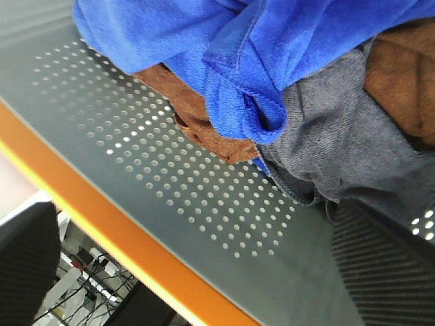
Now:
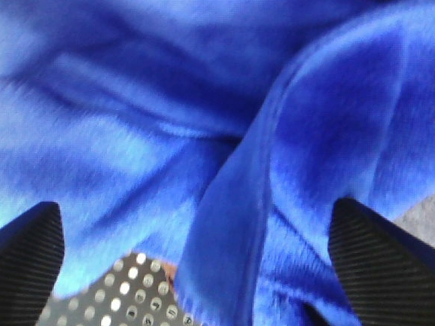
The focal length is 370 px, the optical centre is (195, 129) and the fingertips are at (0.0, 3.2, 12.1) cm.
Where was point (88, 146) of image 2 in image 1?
out of view
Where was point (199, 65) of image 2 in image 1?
out of view
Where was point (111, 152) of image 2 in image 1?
out of view
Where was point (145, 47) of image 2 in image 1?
out of view
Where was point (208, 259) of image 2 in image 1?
[221, 41]
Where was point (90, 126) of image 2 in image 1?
out of view
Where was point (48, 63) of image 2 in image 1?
out of view
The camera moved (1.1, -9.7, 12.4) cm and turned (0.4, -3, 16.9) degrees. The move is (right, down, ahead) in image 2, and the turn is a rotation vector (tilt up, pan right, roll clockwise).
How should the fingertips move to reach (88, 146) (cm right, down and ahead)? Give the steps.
Match in image 1: out of view, so can't triangulate
Estimated depth ~ 14.7 cm
Right of the camera = (x - centre x) * depth / focal length = (88 - 195) * 14.7 / 370 = -4.3 cm
Down from the camera = (y - centre y) * depth / focal length = (146 - 129) * 14.7 / 370 = 0.7 cm
From the fingertips = (right, down, depth) - fingertips = (-4.3, 0.7, 14.7) - (0.0, 3.2, 12.1) = (-4.3, -2.5, 2.6) cm
Between the fingers? no
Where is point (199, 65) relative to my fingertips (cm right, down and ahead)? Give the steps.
Match in image 1: out of view, so can't triangulate
Estimated depth ~ 13.9 cm
Right of the camera = (x - centre x) * depth / focal length = (199 - 195) * 13.9 / 370 = 0.2 cm
Down from the camera = (y - centre y) * depth / focal length = (65 - 129) * 13.9 / 370 = -2.4 cm
From the fingertips = (right, down, depth) - fingertips = (0.2, -2.4, 13.9) - (0.0, 3.2, 12.1) = (0.2, -5.6, 1.8) cm
Between the fingers? no
